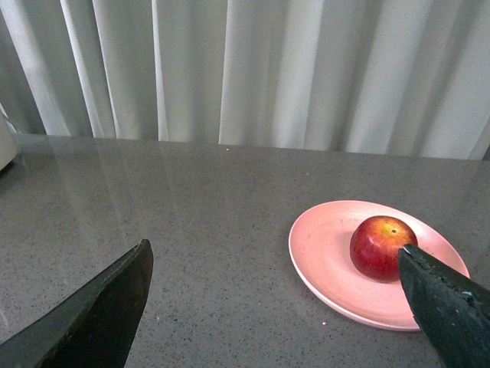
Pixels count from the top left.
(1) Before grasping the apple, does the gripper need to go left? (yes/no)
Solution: No.
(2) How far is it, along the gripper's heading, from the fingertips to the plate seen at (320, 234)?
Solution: 28.5 cm.
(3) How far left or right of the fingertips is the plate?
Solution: 10.5 cm right.
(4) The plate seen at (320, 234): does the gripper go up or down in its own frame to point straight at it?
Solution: Down.
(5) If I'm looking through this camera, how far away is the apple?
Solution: 36.2 cm.
